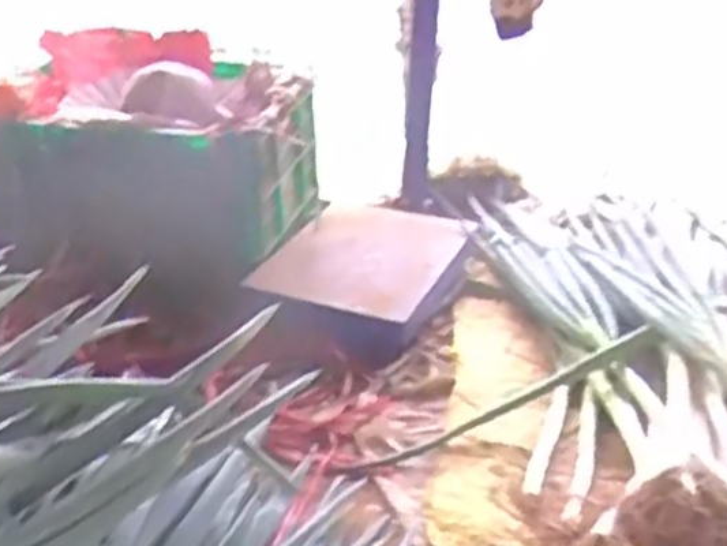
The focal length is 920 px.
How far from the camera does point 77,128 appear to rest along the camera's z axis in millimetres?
1421

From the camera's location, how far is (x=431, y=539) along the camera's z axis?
103.9 cm

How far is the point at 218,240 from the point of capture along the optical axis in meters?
1.43

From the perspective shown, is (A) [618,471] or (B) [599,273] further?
(B) [599,273]

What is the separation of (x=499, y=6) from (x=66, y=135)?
735 mm

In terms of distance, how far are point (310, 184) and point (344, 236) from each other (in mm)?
114

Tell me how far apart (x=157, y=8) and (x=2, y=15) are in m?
0.32

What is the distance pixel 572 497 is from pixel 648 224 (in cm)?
50.3

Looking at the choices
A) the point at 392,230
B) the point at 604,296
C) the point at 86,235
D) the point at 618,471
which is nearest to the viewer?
the point at 618,471

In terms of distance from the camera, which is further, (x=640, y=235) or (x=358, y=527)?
(x=640, y=235)

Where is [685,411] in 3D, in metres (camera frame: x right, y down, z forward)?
(0.387, 0.167, 1.124)

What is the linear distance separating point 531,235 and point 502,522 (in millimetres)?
617

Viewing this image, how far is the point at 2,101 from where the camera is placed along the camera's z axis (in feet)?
4.80

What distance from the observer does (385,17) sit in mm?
1587

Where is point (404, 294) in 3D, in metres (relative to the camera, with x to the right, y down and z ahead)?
(0.067, 0.035, 1.517)

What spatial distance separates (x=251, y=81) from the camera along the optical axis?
156.6cm

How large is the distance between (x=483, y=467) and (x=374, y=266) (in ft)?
1.70

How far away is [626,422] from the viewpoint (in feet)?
3.78

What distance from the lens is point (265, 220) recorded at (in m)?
1.51

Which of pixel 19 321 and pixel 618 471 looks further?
pixel 19 321

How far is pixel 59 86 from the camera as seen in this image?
1.57 m

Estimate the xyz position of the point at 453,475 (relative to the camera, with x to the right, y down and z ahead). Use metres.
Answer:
(0.111, 0.250, 1.142)

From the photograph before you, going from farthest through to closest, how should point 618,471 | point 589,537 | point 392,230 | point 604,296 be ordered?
1. point 392,230
2. point 604,296
3. point 618,471
4. point 589,537
